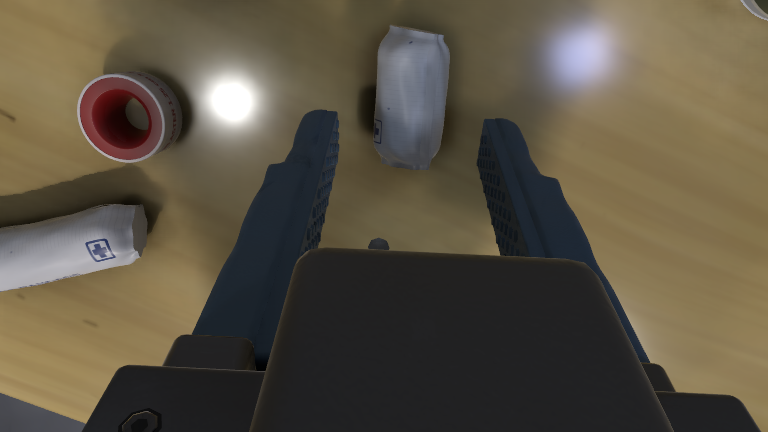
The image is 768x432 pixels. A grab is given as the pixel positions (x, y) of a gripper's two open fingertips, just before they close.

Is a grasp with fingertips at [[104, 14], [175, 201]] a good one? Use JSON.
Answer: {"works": true}

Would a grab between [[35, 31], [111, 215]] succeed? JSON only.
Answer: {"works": false, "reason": "slips"}

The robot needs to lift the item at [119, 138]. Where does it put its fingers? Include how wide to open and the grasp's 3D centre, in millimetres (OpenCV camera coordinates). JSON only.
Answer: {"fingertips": [[108, 44], [166, 178]], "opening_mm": 55, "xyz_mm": [-98, -41, 199]}

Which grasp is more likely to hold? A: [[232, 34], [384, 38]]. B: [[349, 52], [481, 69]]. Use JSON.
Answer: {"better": "B", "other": "finger_hits_object"}

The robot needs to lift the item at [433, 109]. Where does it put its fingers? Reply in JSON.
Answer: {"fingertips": [[347, 92], [471, 106]]}

